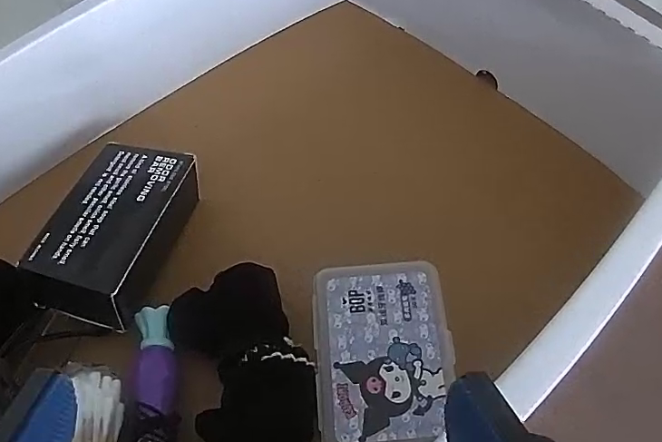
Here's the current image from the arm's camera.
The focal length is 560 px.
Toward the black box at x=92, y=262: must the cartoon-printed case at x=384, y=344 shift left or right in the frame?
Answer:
left
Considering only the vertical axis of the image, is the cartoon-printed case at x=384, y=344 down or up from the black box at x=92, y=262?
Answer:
down
